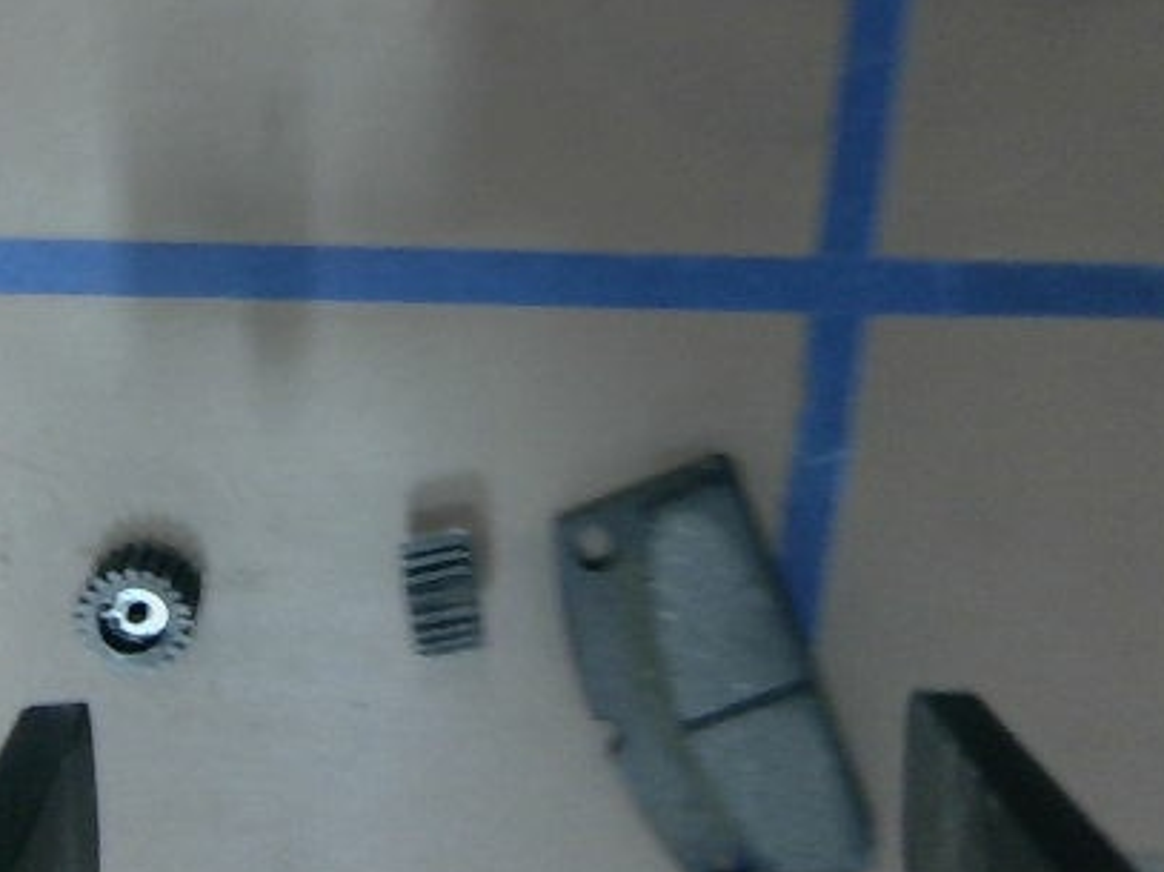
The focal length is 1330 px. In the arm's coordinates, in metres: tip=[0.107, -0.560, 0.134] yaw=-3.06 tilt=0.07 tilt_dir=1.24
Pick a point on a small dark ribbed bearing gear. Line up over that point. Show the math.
Small dark ribbed bearing gear: at (433, 561)
Spot straight below the gripper: (466, 419)
Gap right in the picture ≈ -0.009 m
Gap up in the picture ≈ -0.030 m
Picture right, in the arm's axes = (cos(yaw), sin(yaw)) = (cos(-3.06), sin(-3.06)) = (-0.997, -0.082)
Picture up, in the arm's axes = (-sin(yaw), cos(yaw)) = (0.082, -0.997)
Move = gap right × picture right + gap up × picture up = -0.009 × (-0.997, -0.082) + (-0.030) × (0.082, -0.997) = (0.007, 0.031) m
Target = tip + move = (0.107, -0.560) + (0.007, 0.031) = (0.114, -0.529) m
Distance to move = √(0.007² + 0.031²) = 0.032 m
Lined up before the move (within 0.02 m)? 0.032 ≥ 0.02, so no
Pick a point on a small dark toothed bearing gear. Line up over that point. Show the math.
Small dark toothed bearing gear: at (141, 596)
Spot straight below the gripper: (466, 419)
Gap right in the picture ≈ -0.070 m
Gap up in the picture ≈ -0.035 m
Picture right, in the arm's axes = (cos(yaw), sin(yaw)) = (cos(-3.06), sin(-3.06)) = (-0.997, -0.082)
Picture up, in the arm's axes = (-sin(yaw), cos(yaw)) = (0.082, -0.997)
Move = gap right × picture right + gap up × picture up = -0.070 × (-0.997, -0.082) + (-0.035) × (0.082, -0.997) = (0.067, 0.041) m
Target = tip + move = (0.107, -0.560) + (0.067, 0.041) = (0.174, -0.519) m
Distance to move = √(0.067² + 0.041²) = 0.079 m
Lined up before the move (within 0.02 m)? 0.079 ≥ 0.02, so no
